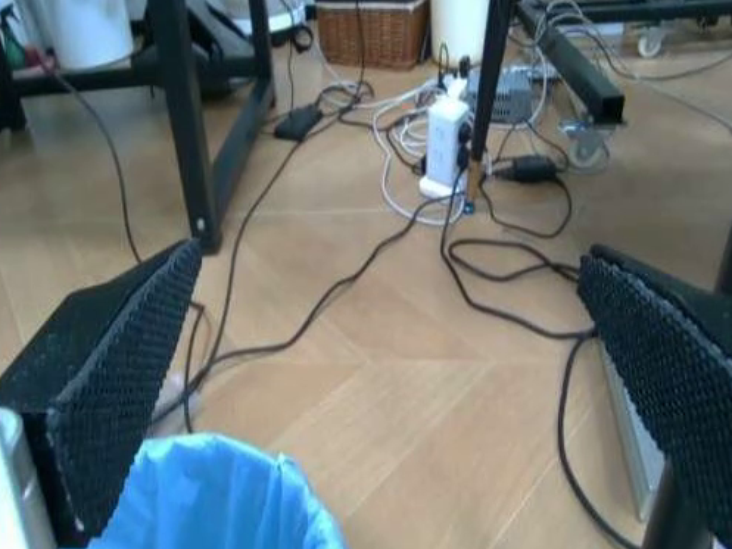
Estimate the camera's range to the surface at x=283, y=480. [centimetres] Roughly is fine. 34 cm.
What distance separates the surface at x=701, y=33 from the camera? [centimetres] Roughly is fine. 185 cm.
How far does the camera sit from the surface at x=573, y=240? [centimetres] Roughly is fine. 96 cm.
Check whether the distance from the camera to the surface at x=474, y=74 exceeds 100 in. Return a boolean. False
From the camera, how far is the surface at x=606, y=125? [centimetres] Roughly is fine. 109 cm.
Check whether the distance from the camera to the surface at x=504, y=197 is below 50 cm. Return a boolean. False
